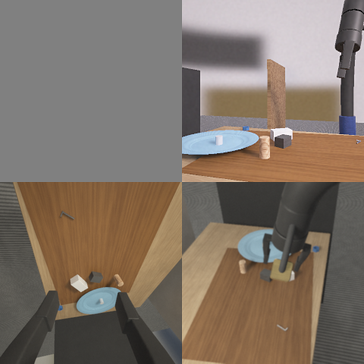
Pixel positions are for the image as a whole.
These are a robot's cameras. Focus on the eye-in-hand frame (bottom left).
Operator: What is the depth value of the hex key at pixel (66, 214)?
Robot: 23.8 centimeters.
Operator: What's the distance from my viewpoint to the cylinder at pixel (118, 280)?
Robot: 41.1 centimeters.
Operator: Report the depth value at the plate at pixel (93, 300).
Robot: 52.8 centimeters.
Operator: is the block at pixel (95, 276) more distant from the lens than the cap at pixel (101, 301)
Reply YES or NO.
Robot: NO.
Operator: Can you see whether the spot at (26, 273) or the spot at (104, 269) is farther from the camera?
Robot: The spot at (26, 273).
